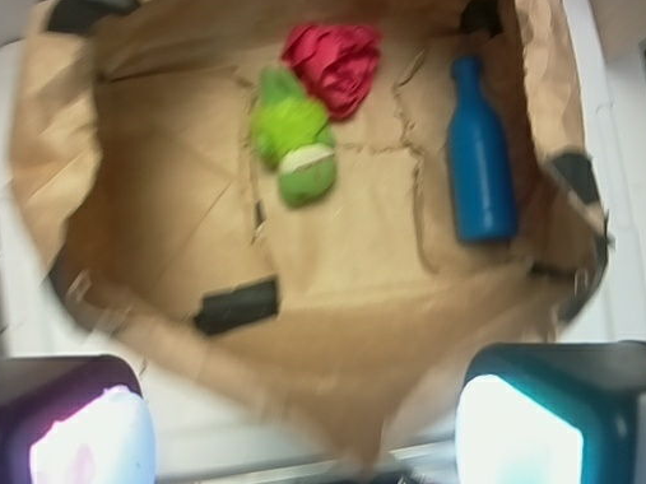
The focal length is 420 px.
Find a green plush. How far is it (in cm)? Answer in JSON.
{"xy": [293, 140], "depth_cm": 23.8}
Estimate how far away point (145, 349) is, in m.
0.14
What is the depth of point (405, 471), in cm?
25.0
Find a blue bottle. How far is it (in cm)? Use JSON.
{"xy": [486, 215], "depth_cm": 23.1}
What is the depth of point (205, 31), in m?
0.26
